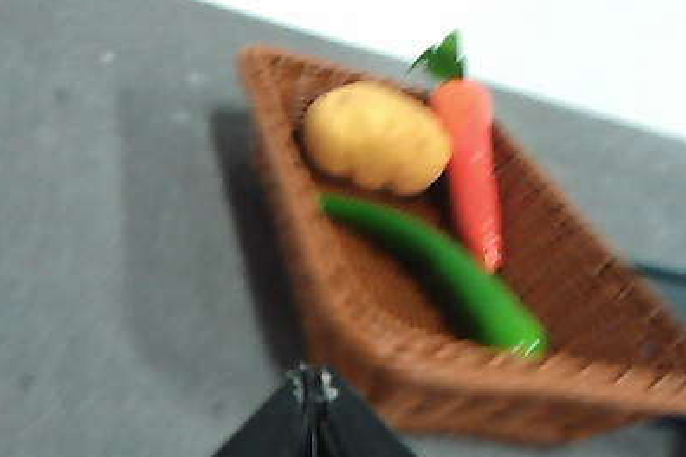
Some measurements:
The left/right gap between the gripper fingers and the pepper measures 6.3 centimeters to the right.
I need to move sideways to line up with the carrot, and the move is 9.6 centimeters to the right.
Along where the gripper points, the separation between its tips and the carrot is 34.9 centimeters.
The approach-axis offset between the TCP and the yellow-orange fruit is 33.1 centimeters.
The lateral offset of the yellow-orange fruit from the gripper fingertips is 3.7 centimeters to the right.
